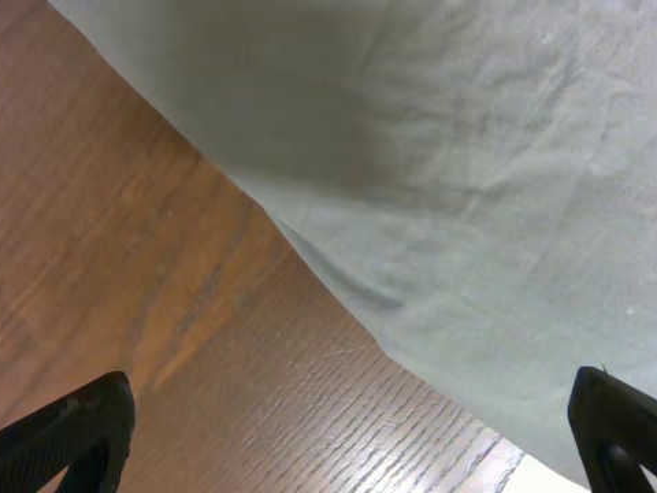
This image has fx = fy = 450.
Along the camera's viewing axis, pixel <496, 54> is 17.9cm out.
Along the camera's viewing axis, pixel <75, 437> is 8.2cm out.
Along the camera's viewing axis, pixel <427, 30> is 17.9cm out.
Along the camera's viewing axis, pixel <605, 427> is 8.0cm out.
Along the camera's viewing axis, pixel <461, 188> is 18.3cm out.
